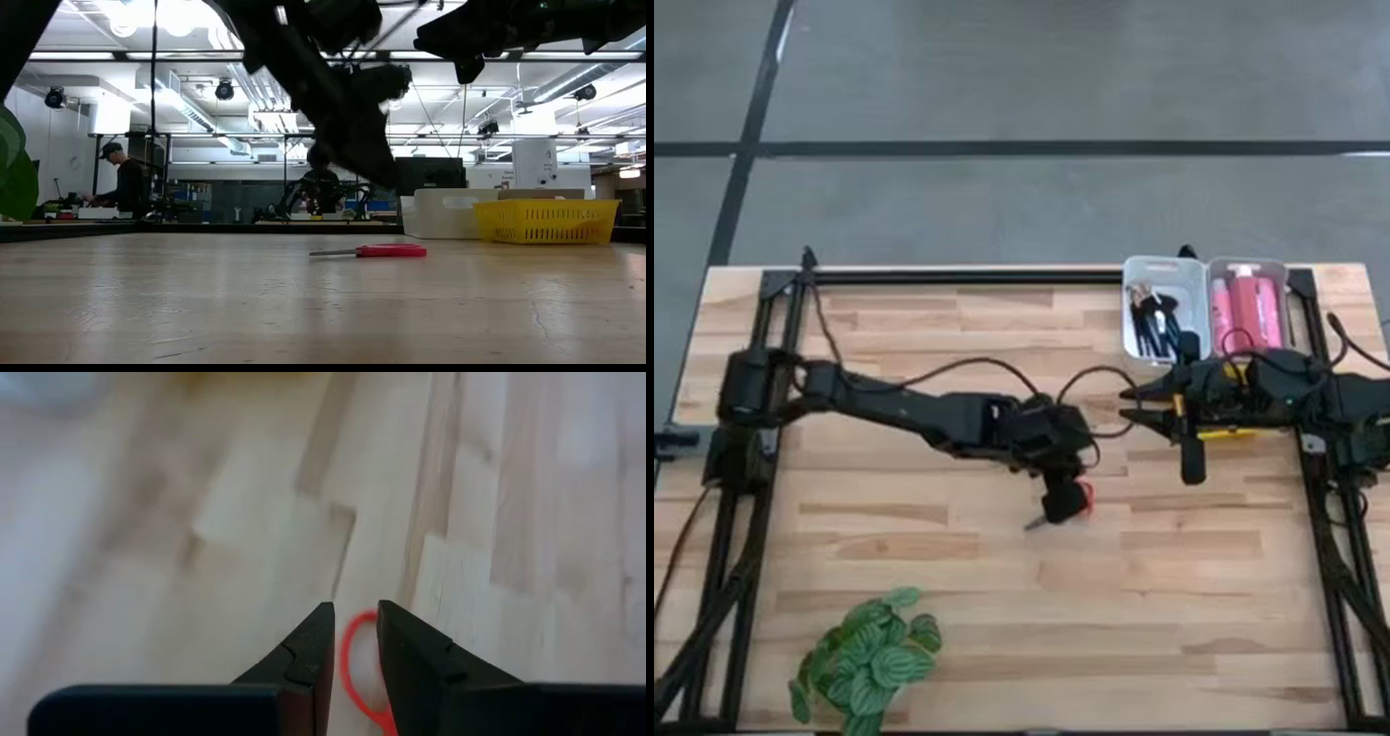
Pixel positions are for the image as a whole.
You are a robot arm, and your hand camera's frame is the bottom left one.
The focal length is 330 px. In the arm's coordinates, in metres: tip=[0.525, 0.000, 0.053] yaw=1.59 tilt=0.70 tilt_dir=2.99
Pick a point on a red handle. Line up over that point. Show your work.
Red handle: pixel (350, 666)
Spot straight below the gripper: (327, 637)
Gap right in the picture ≈ 0.013 m
Gap up in the picture ≈ -0.015 m
Picture right, in the arm's axes = (cos(yaw), sin(yaw)) = (cos(1.59), sin(1.59)) = (-0.019, 1.000)
Picture up, in the arm's axes = (-sin(yaw), cos(yaw)) = (-1.000, -0.019)
Move = gap right · picture right + gap up · picture up = 0.013 · (-0.019, 1.000) + (-0.015) · (-1.000, -0.019) = (0.015, 0.013) m
Target = tip + move = (0.525, 0.000) + (0.015, 0.013) = (0.540, 0.013) m
Length of the move = √(0.015² + 0.013²) = 0.01985 m
Lined up before the move (within 0.02 m)? 0.01985 < 0.02, so yes
